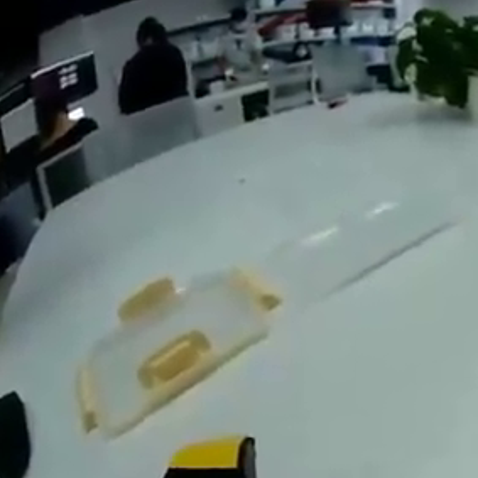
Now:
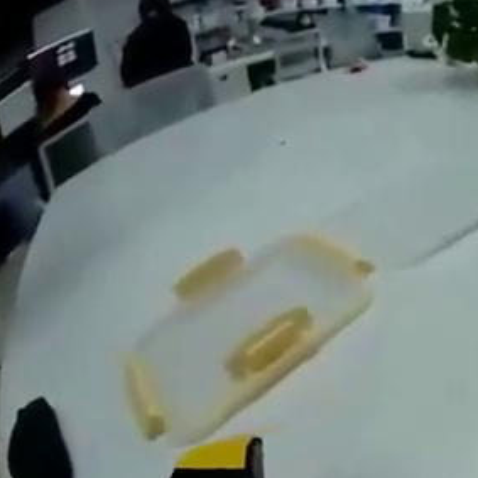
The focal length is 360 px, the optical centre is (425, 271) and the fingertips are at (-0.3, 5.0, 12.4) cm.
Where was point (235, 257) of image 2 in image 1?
[168, 286]
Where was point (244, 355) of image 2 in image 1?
[149, 368]
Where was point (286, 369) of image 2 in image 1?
[191, 381]
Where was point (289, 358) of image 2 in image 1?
[192, 373]
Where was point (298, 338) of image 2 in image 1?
[197, 357]
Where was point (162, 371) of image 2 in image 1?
[102, 378]
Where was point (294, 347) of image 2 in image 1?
[196, 364]
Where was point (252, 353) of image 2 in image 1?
[156, 367]
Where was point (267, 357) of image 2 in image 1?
[172, 370]
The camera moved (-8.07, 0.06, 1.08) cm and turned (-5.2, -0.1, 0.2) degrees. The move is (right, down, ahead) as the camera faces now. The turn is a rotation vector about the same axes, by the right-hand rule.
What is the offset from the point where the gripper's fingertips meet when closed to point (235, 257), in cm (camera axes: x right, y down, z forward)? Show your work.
In image 1: (168, 286)
Lens distortion: too large to triangulate
Depth ≈ 24.7 cm
Right of the camera ≈ -14.4 cm
Down from the camera ≈ -1.1 cm
Offset = (right, down, depth) - fingertips = (-14.4, -1.1, 24.7) - (-0.3, 5.0, 12.4) = (-14.1, -6.1, 12.3) cm
Between the fingers? no
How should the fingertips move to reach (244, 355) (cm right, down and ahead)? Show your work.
In image 1: (149, 368)
Lens distortion: too large to triangulate
Depth ≈ 17.4 cm
Right of the camera ≈ -9.8 cm
Down from the camera ≈ 4.5 cm
Offset = (right, down, depth) - fingertips = (-9.8, 4.5, 17.4) - (-0.3, 5.0, 12.4) = (-9.5, -0.5, 5.0) cm
Between the fingers? no
